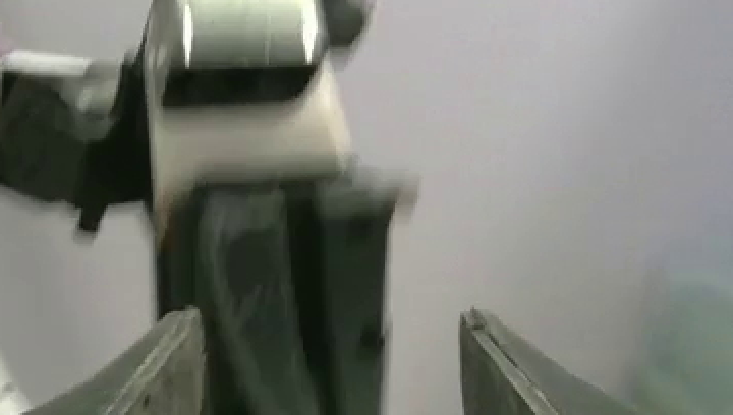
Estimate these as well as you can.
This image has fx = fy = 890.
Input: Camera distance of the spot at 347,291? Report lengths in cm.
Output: 24.5cm
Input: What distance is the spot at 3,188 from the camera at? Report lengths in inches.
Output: 14.8in
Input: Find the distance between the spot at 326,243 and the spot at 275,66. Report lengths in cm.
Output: 5.1cm
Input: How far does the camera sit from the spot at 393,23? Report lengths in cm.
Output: 75.2cm
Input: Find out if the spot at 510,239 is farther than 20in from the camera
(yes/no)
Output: yes
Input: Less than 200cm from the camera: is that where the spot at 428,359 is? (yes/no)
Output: yes
